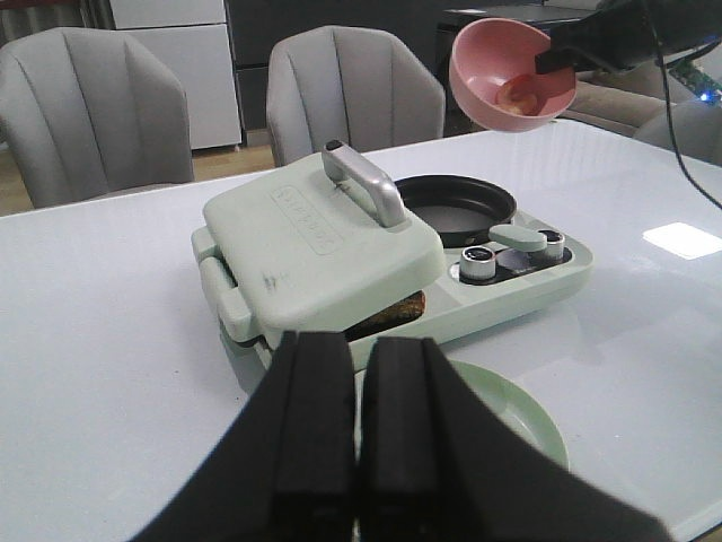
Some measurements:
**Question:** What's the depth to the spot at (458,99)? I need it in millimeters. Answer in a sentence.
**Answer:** In this image, the depth of the spot at (458,99) is roughly 561 millimeters.

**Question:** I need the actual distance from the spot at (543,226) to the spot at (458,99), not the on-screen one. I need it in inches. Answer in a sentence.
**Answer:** The straight-line distance between the spot at (543,226) and the spot at (458,99) is 7 inches.

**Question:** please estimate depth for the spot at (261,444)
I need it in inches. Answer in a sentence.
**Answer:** The spot at (261,444) appears at a camera distance of 3 inches.

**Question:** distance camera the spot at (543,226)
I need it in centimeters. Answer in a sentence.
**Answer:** From the viewpoint of this photo, the spot at (543,226) is 63 centimeters away.

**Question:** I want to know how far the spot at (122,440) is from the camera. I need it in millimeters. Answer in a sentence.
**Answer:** From the viewpoint of this photo, the spot at (122,440) is 441 millimeters away.

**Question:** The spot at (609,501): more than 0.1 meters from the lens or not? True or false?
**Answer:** false

